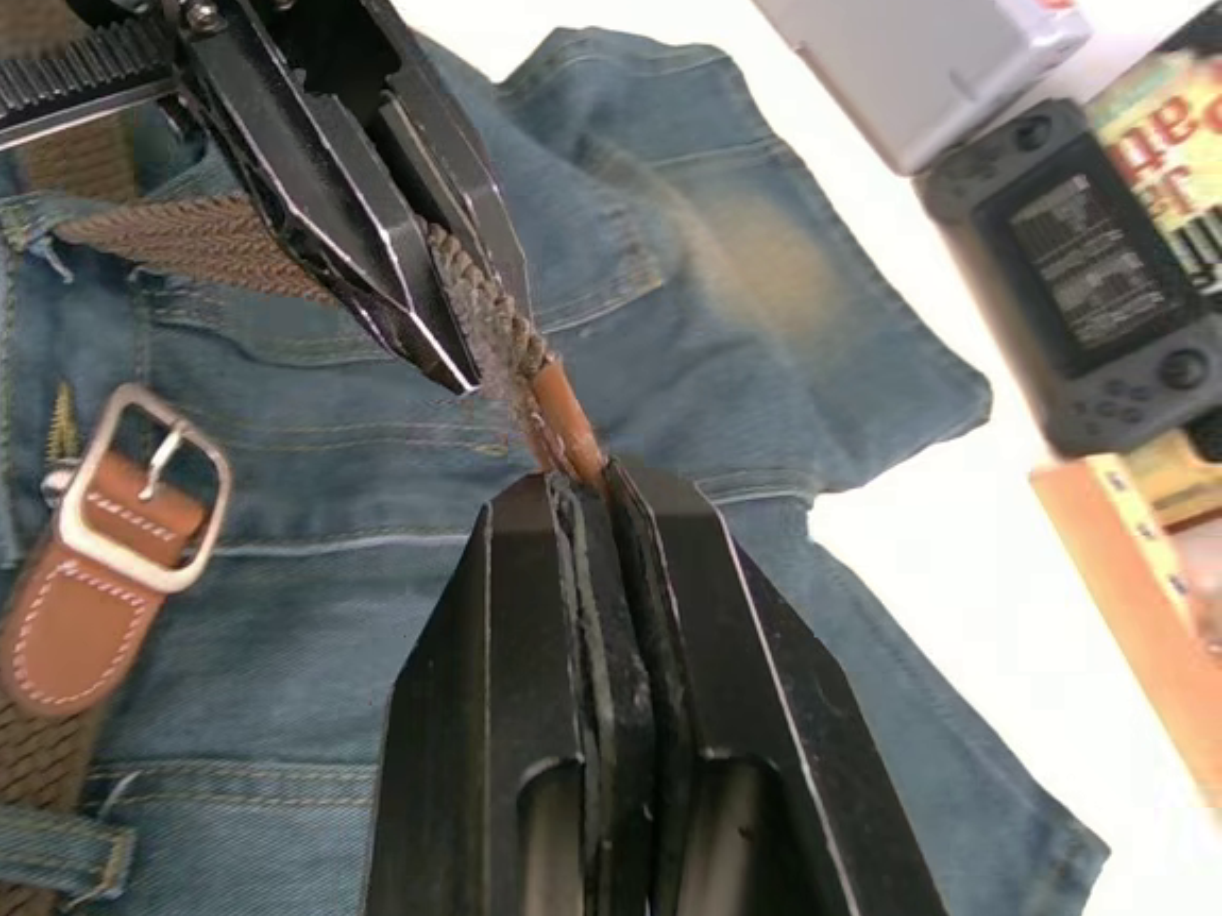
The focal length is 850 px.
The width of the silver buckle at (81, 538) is 3.7 centimeters.
